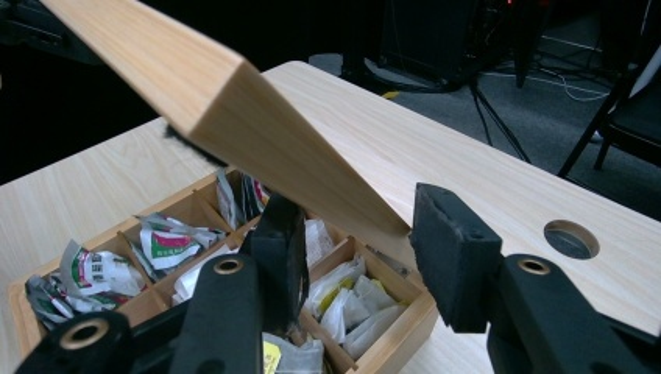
<question>What's the z-distance of the point at x=424, y=59 from the camera?</question>
<answer>approximately 168.4 centimetres</answer>
<question>Work out which of the point at x=555, y=128 and the point at x=278, y=242 is closer to the camera.</question>
<answer>the point at x=278, y=242</answer>
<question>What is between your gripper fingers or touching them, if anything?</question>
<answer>A light wooden board that looks like a box lid is at the gripper fingers.</answer>
<question>Please determine whether the lid at x=234, y=117 is closer to the camera than the point at x=52, y=267. (yes/no)</question>
<answer>yes</answer>
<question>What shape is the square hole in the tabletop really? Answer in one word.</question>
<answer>Round</answer>
<question>Say the depth of the point at x=254, y=172.</question>
<answer>approximately 5.6 centimetres</answer>
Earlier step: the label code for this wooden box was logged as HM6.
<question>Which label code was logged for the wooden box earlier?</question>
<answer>The label code logged for the wooden box was HM6.</answer>
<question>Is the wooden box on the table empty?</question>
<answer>No, it holds packets.</answer>
